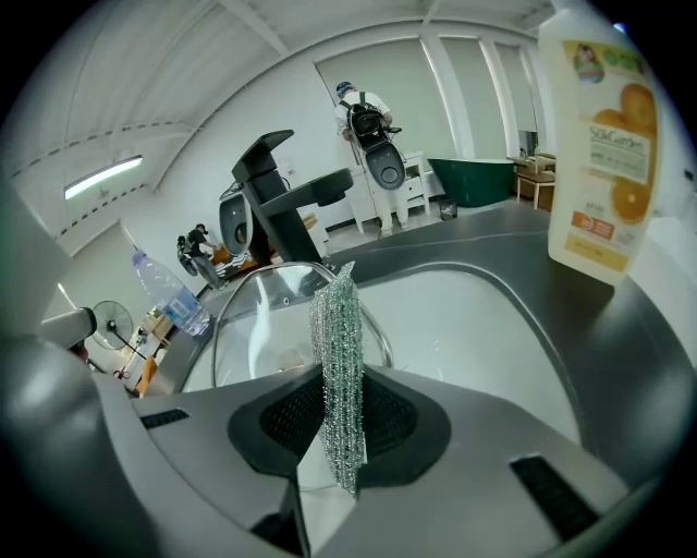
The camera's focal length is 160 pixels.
**Question:** Figure out whether the spot at pixel column 251, row 178 or the spot at pixel column 383, row 252 is nearer the camera.
**Answer:** spot at pixel column 251, row 178

**Question:** Check whether the distance from the camera to the spot at pixel column 335, row 238 is below 500 centimetres.
**Answer:** Yes.

**Question:** the camera and the spot at pixel column 320, row 201 more than 6 centimetres apart?
**Answer:** Yes.

**Question:** From where the camera sits, does the spot at pixel column 259, row 331 lie nearer than the spot at pixel column 452, row 251?
**Answer:** No.

